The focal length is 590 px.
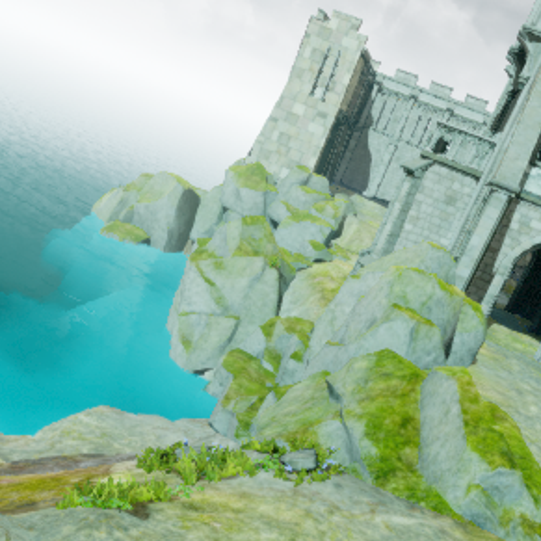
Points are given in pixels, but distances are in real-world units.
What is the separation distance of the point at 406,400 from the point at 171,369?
18465 mm

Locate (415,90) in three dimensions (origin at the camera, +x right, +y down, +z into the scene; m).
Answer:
(14.09, -17.27, 59.31)

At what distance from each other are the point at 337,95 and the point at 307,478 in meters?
43.3

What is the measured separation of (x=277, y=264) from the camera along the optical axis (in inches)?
1224

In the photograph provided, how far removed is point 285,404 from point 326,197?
33.7 m

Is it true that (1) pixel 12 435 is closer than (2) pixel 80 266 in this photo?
Yes

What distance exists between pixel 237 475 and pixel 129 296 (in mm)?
30024

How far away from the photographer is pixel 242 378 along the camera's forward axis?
24136 millimetres

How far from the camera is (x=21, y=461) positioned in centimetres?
1685

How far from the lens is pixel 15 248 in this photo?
211 feet

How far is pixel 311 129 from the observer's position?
49.4 meters

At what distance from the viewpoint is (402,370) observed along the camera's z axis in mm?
13728

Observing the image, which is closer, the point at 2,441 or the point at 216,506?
the point at 216,506

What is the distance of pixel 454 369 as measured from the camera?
42.7 feet

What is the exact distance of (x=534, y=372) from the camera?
2205 centimetres

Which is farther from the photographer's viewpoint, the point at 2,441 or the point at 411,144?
the point at 411,144

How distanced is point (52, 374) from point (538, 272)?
26952 mm

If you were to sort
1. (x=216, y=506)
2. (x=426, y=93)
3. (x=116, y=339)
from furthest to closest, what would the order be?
1. (x=426, y=93)
2. (x=116, y=339)
3. (x=216, y=506)

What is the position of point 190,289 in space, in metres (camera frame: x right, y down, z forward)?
(-4.09, 1.05, 30.44)

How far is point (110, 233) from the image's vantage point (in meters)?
46.3

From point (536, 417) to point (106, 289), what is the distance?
31825 mm

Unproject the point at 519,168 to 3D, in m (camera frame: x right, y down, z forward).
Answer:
(8.32, -3.34, 20.21)

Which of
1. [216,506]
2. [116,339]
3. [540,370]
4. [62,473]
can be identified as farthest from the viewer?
[116,339]
